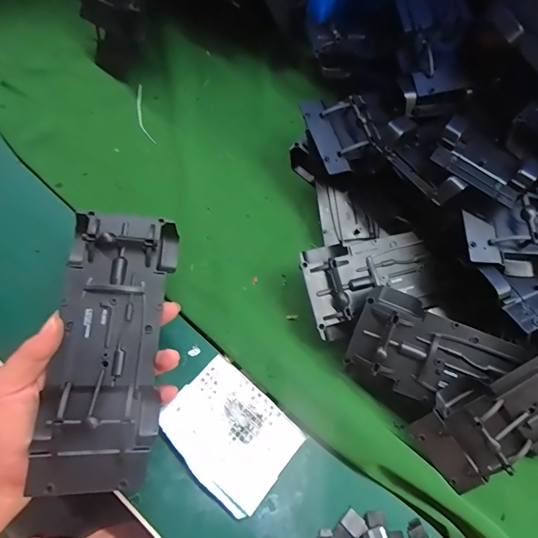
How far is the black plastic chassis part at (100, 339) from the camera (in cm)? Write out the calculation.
Opposite edges: (136, 216), (81, 494)
Real size ≈ 20.6 cm
Size in pixels = sqrt((136 - 81)^2 + (494 - 216)^2) = 283 px
Focal length ≈ 380 px
Depth = focal length * real size / size in pixels = 380 * 20.6 / 283 = 27.7 cm
